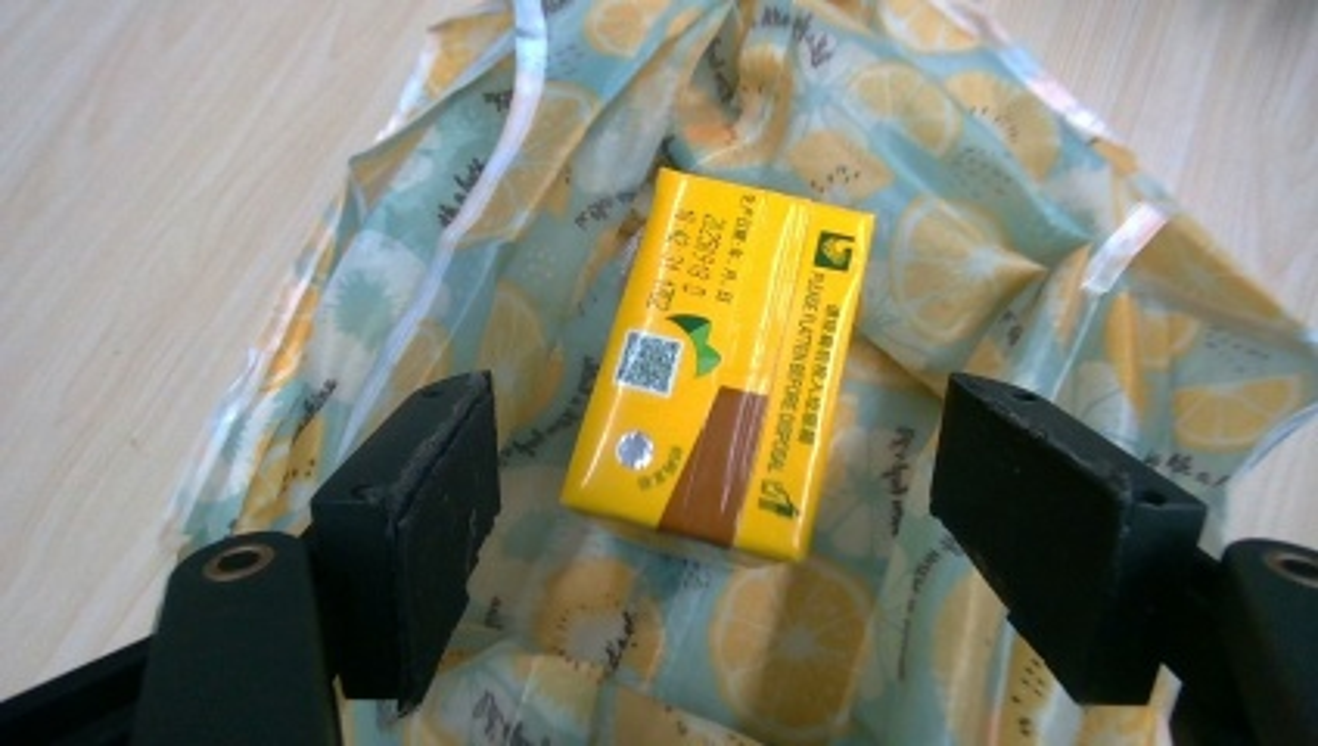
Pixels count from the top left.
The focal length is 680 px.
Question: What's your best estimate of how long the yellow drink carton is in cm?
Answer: ~6.2 cm.

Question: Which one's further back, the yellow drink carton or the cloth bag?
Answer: The cloth bag.

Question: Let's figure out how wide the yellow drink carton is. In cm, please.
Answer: ~3.8 cm.

